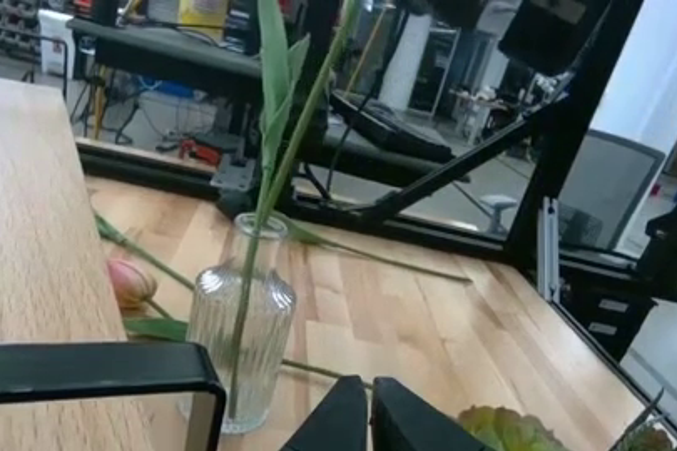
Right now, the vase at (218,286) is 23.8 cm from the gripper tips.
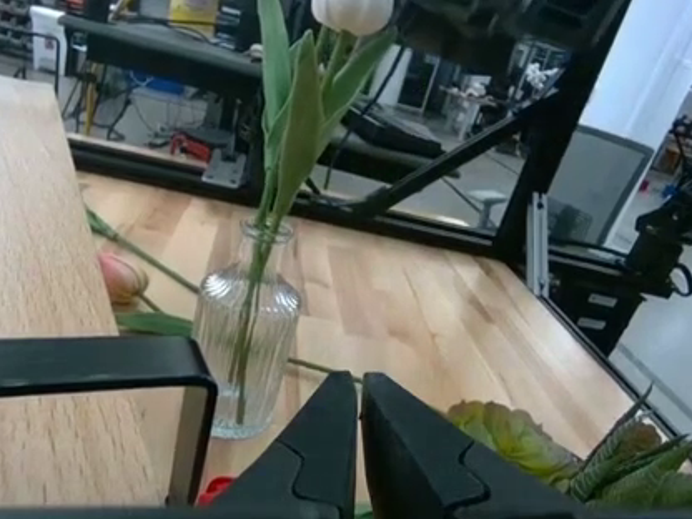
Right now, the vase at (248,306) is 21.6 cm from the gripper tips.
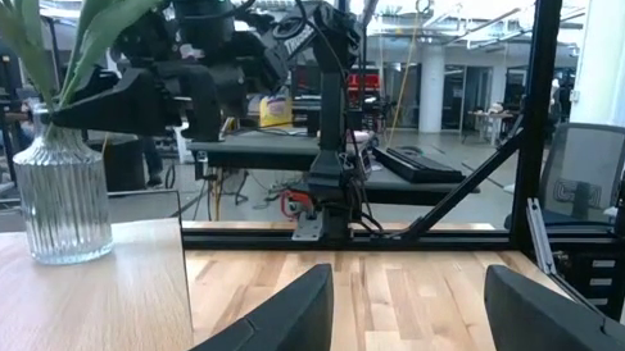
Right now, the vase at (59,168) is 33.7 cm from the gripper tips.
